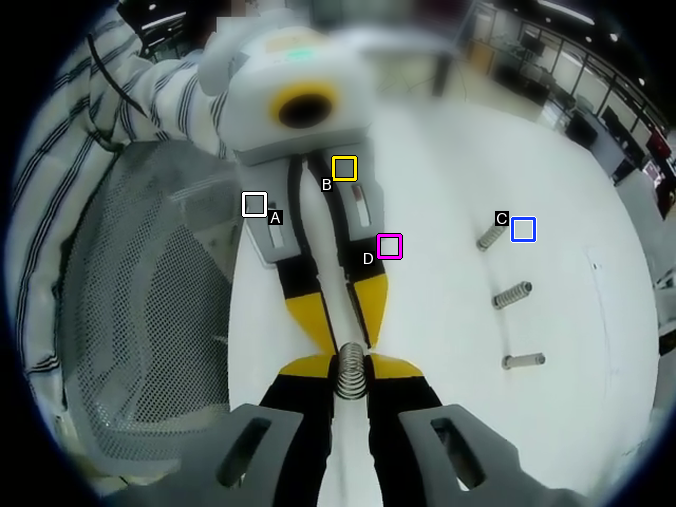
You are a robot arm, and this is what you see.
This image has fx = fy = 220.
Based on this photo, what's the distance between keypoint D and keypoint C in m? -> Approx. 0.214 m
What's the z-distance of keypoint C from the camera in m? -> Approx. 0.252 m
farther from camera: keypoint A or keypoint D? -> Keypoint D
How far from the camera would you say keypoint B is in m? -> Approx. 0.125 m
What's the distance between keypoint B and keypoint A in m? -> Approx. 0.057 m
